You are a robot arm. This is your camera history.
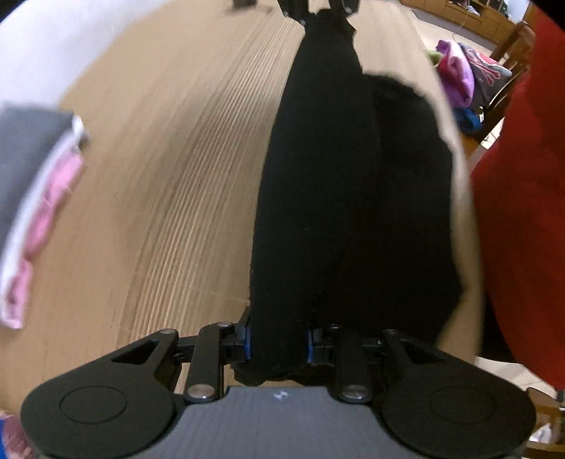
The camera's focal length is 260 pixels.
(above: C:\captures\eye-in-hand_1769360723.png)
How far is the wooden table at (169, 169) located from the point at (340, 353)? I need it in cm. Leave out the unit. 26.3
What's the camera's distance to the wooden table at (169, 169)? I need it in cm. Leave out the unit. 26.5
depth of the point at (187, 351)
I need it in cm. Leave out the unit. 8.9
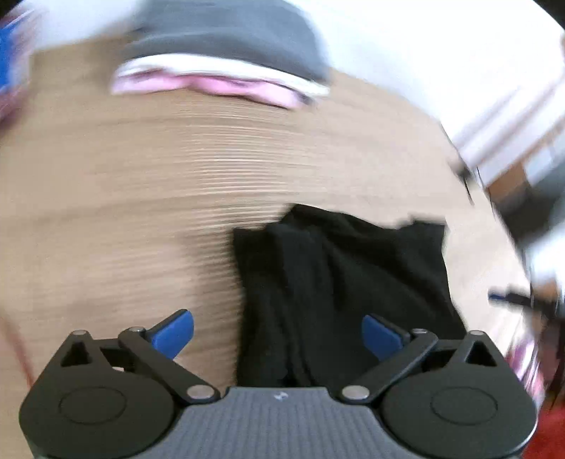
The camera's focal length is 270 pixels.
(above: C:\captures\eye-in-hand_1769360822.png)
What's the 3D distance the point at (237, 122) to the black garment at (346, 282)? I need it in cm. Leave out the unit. 23.3
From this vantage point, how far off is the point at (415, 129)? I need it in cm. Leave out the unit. 64.1
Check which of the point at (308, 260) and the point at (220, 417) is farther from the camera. point at (308, 260)
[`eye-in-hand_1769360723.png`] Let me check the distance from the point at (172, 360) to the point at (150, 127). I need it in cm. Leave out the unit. 32.5
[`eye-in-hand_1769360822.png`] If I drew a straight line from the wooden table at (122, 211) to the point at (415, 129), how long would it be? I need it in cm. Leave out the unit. 73.5
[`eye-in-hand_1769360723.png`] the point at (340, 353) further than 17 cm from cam no
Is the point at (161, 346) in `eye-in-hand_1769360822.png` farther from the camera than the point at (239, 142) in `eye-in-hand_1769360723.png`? no
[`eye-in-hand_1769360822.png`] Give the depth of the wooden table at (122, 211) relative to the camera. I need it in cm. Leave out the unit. 19.3
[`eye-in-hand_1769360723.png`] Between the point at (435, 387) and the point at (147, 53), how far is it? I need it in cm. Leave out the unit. 63.8
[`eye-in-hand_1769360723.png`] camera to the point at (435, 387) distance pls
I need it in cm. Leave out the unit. 5.1
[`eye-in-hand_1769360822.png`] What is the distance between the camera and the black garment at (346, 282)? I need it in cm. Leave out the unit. 23.2
